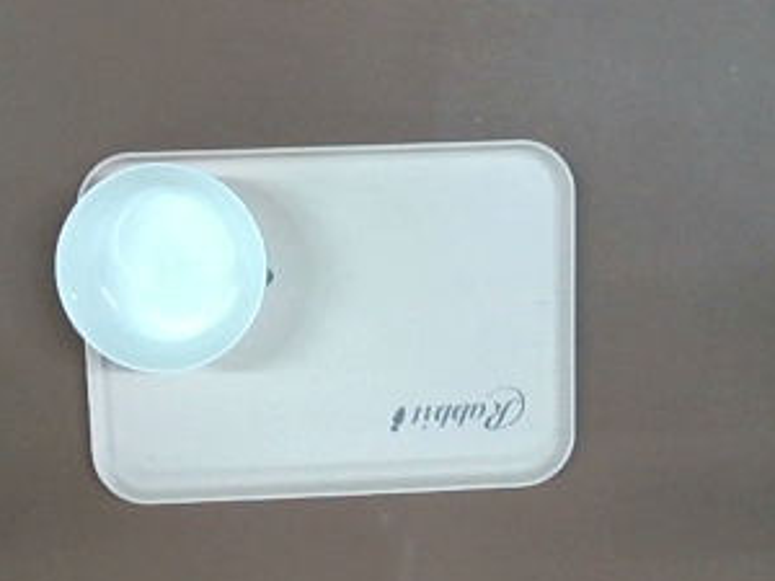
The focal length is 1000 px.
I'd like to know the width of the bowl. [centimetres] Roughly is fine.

approximately 12 cm

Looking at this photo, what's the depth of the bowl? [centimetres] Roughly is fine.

approximately 60 cm

